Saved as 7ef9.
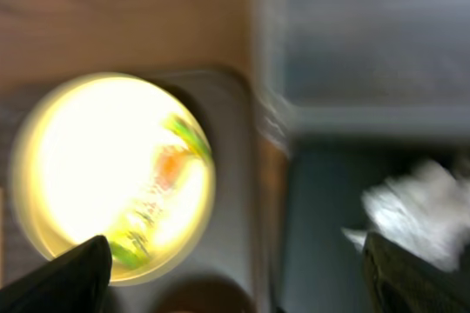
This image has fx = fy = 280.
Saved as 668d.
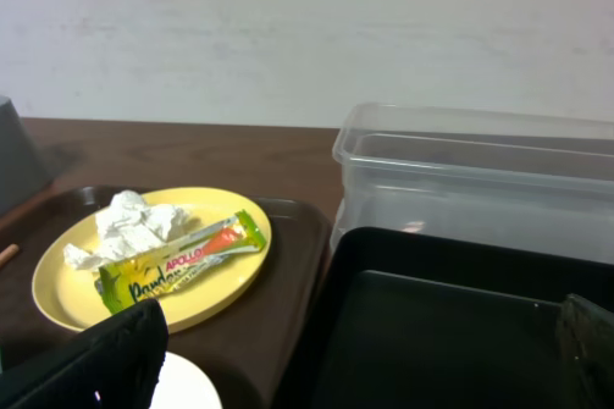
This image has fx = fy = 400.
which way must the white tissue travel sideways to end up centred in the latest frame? right
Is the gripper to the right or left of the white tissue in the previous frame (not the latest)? left
